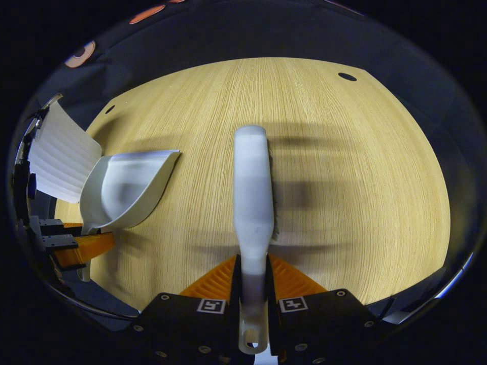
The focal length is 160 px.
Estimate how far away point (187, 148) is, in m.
0.215
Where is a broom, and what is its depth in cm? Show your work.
Location: (253, 192)
Opposite edges: (237, 240), (270, 239)
Size in the image = sqrt((270 - 237)^2 + (240 - 239)^2) = 33 px
Actual size: about 2.5 cm
Depth = focal length * actual size / size in the image = 160 * 2.5 / 33 = 12.1 cm
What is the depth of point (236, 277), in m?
0.103
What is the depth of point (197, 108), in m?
0.251
